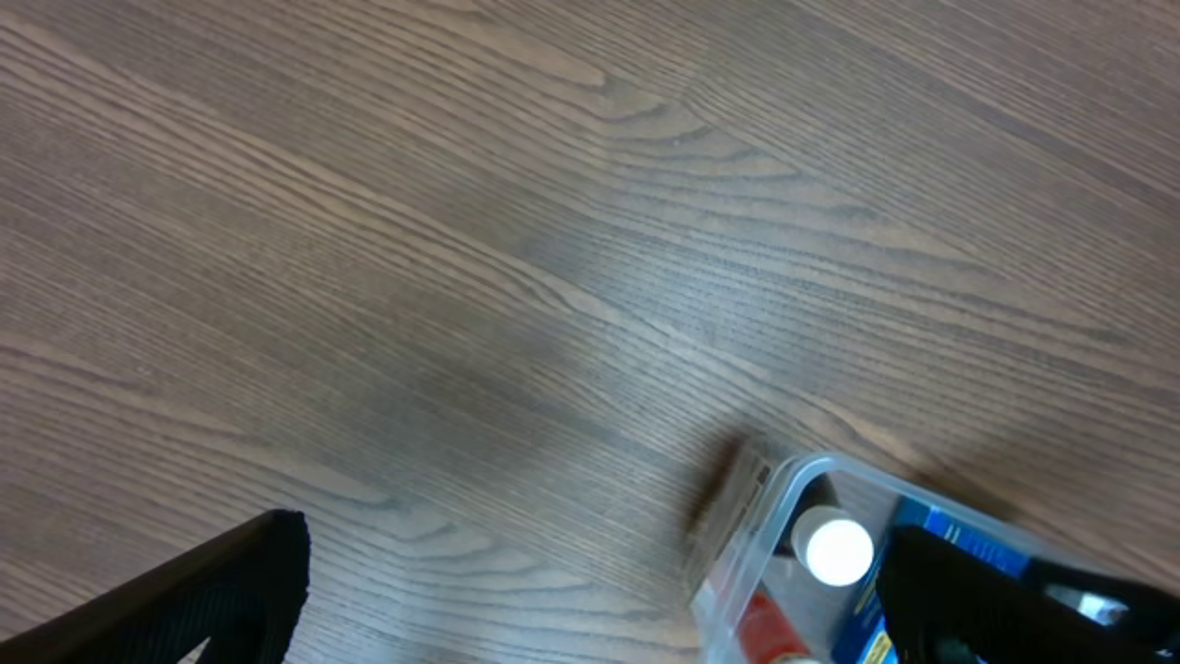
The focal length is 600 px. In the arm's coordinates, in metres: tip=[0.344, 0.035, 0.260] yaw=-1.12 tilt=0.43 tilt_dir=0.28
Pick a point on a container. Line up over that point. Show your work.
Container: at (740, 528)
Where the gripper would land: (555, 376)
Gap right in the image ≈ 0.093 m
Gap up in the image ≈ -0.070 m
Image right, in the arm's axes = (cos(yaw), sin(yaw)) = (cos(-1.12), sin(-1.12)) = (0.436, -0.900)
Image up, in the arm's axes = (-sin(yaw), cos(yaw)) = (0.900, 0.436)
Move = gap right × image right + gap up × image up = 0.093 × (0.436, -0.900) + (-0.070) × (0.900, 0.436) = (-0.022, -0.114) m
Target = tip + move = (0.344, 0.035) + (-0.022, -0.114) = (0.322, -0.079) m
Distance to move = √((-0.022)² + (-0.114)²) = 0.116 m
Lined up already (within 0.02 m)? 0.116 ≥ 0.02, so no
